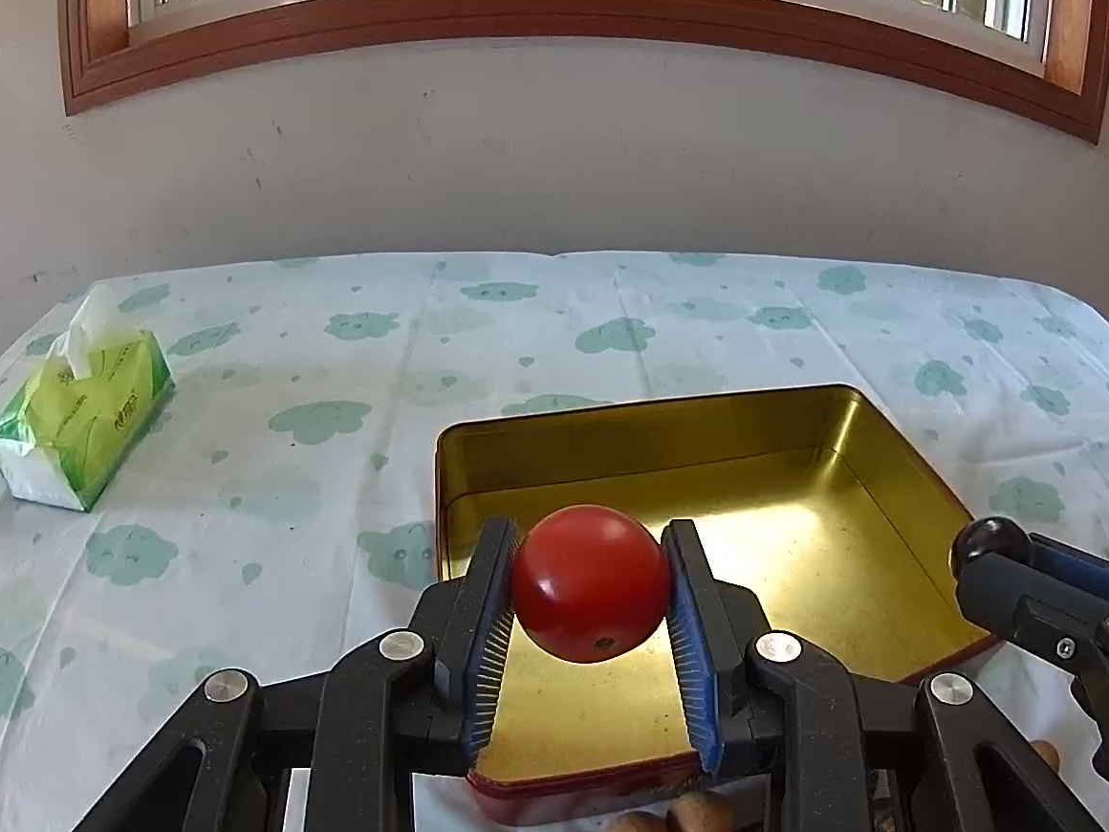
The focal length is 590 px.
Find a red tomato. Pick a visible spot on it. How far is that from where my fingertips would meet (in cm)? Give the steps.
Where the fingertips would meet: pixel (585, 535), depth ~ 13.1 cm
Red tomato: pixel (592, 573), depth ~ 10.0 cm
Forward = object depth - fingertip depth = 10.0 - 13.1 = -3.1 cm
Right of the fingertips ~ 0.1 cm
Down from the fingertips ~ -0.1 cm
Total distance = sqrt(forward**2 + right**2 + down**2) = sqrt((-3.1)**2 + 0.1**2 + (-0.1)**2) = 3.1 cm
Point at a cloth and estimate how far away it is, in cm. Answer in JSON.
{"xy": [273, 435], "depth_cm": 33.9}
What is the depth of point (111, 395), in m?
0.29
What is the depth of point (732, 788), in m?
0.18
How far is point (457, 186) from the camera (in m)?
0.66
